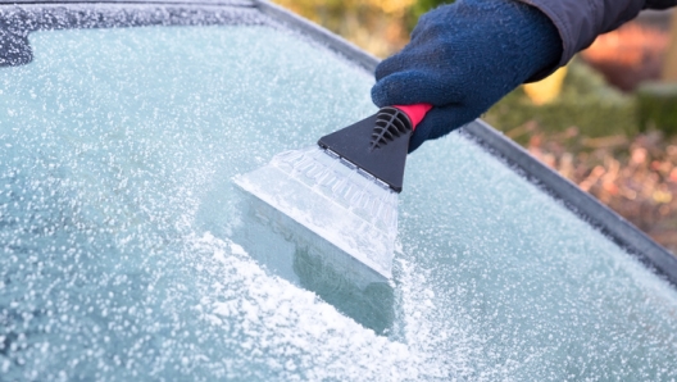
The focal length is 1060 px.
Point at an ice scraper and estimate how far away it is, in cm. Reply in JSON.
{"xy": [345, 183], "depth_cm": 65.0}
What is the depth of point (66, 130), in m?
0.624
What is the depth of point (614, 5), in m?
0.820
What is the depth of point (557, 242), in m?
0.780
